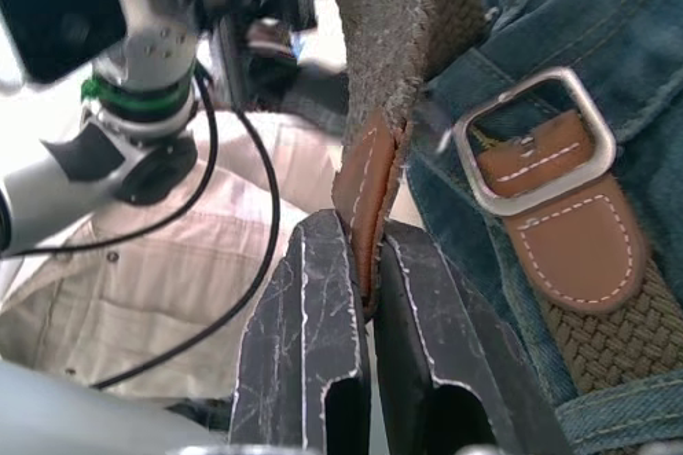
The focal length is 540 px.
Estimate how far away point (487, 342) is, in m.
0.066
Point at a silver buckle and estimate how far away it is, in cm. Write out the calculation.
Position in the image: (500, 205)
Edge pixels: (466, 176), (598, 110)
Size in the image = √((598 - 466)² + (176 - 110)²) = 148 px
Actual size ≈ 4.4 cm
Depth = focal length × actual size / size in the image = 540 × 4.4 / 148 = 16.1 cm
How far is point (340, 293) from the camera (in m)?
0.070
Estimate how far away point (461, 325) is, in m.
0.067
